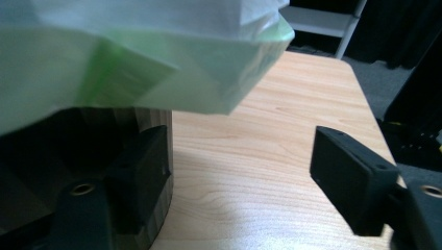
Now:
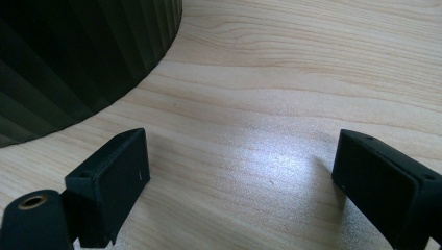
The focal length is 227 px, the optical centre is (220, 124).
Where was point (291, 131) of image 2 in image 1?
out of view
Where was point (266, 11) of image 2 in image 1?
[236, 177]
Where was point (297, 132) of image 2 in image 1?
out of view
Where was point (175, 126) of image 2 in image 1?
out of view
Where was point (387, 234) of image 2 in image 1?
on the gripper
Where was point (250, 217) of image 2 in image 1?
out of view
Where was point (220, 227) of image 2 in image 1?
out of view
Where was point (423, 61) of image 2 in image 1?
hidden
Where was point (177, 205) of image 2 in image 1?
out of view
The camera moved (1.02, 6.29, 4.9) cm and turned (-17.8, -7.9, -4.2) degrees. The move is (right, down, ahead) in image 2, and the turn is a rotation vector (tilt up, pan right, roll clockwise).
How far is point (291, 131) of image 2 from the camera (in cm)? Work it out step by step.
In image 1: out of view, so can't triangulate
Estimated depth ≈ 11.0 cm
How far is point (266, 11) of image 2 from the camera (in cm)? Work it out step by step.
In image 1: (236, 177)
Lens distortion: small
Corrected for the turn = (236, 177) rotated by (17.8, 7.9, 4.2) degrees = (266, 108)
Parallax in y = 108 − 11 = 97 px
Pixels from centre = 108 − 124 = -16 px
Depth = (focal length × move down − pixels from centre × move ahead) ÷ parallax = (227 × 6.29 − (-16) × 4.9) ÷ 97 = (1427.83 − (-78.4)) ÷ 97 = 1506.23 ÷ 97 = 15.5 cm
